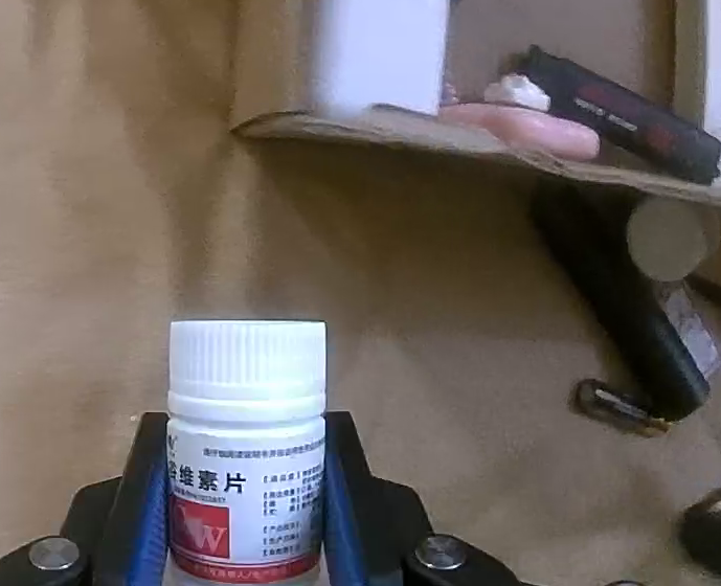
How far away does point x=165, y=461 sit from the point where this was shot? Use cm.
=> It's about 10.3 centimetres away.
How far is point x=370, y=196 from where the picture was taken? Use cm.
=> Approximately 18.5 centimetres.
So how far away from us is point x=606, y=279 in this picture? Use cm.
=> It's 19.5 centimetres away.
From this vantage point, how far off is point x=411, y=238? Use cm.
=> Around 18.7 centimetres.
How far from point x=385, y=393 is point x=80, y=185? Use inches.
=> About 4.0 inches.
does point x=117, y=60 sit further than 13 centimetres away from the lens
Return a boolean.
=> True
